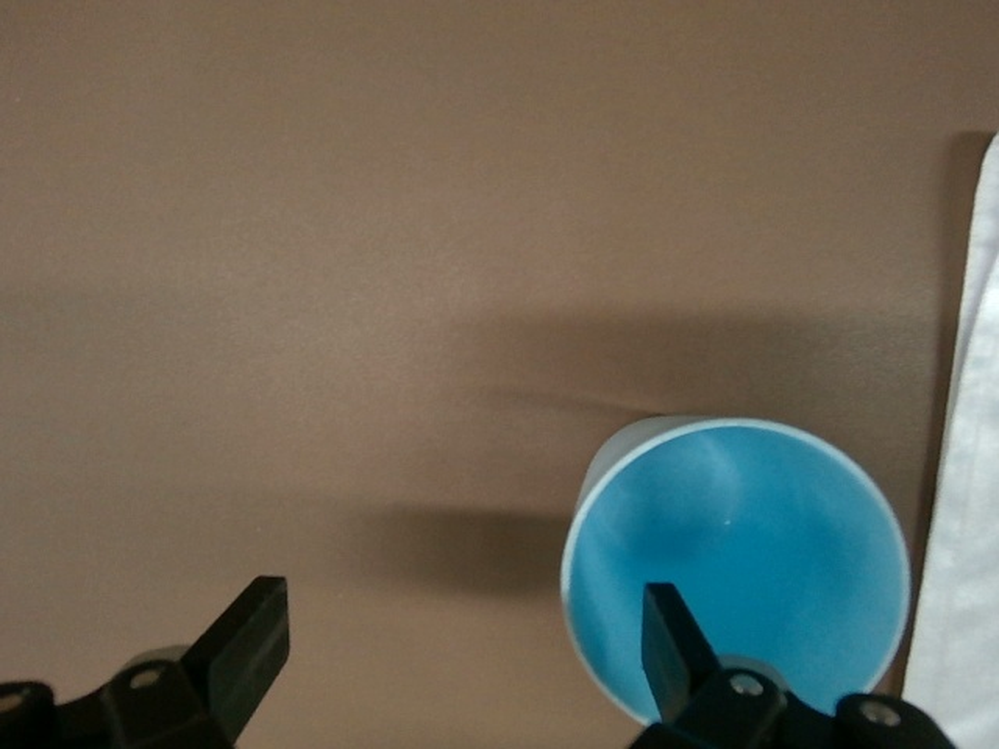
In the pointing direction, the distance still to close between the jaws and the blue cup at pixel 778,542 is 2.8 cm.
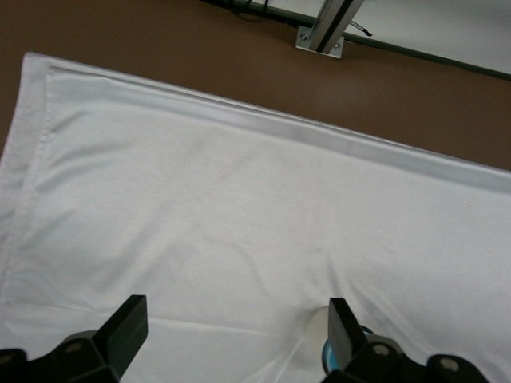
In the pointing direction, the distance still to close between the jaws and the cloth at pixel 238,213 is 32.7 cm.
